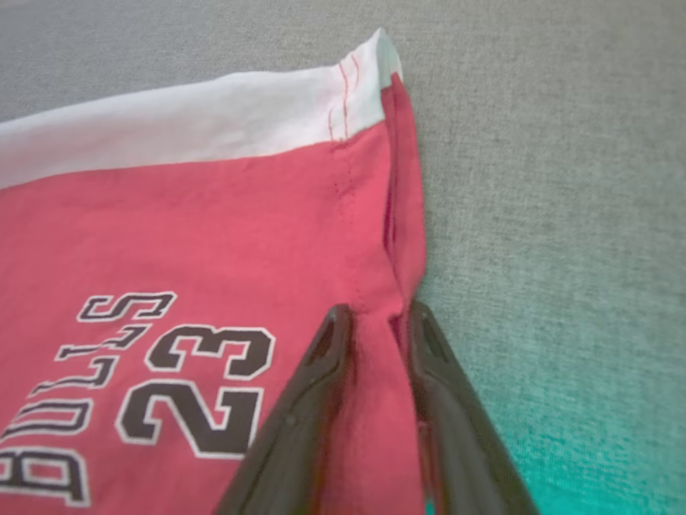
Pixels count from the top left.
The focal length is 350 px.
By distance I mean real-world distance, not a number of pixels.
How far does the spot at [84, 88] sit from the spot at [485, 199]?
About 8.2 inches
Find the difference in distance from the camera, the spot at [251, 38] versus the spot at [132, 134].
About 1.7 inches
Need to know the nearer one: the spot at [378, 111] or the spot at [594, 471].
The spot at [594, 471]
